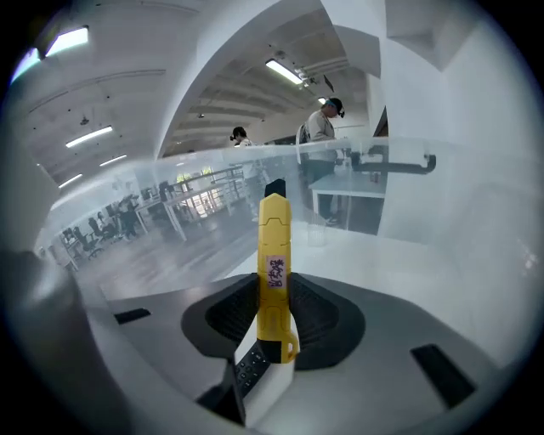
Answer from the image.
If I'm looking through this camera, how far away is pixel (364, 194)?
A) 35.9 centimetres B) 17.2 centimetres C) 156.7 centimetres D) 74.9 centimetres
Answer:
A
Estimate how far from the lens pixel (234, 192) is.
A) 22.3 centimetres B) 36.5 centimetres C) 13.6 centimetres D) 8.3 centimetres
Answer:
B
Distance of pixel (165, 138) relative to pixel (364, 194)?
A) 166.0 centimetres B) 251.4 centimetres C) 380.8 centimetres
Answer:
C
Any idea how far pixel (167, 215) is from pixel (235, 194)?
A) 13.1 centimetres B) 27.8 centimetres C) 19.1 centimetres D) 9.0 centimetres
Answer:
C
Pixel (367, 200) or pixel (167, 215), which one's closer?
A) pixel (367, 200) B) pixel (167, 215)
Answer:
B
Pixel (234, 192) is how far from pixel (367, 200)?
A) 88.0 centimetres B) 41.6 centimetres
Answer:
B
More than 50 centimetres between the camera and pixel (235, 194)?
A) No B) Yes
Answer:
A
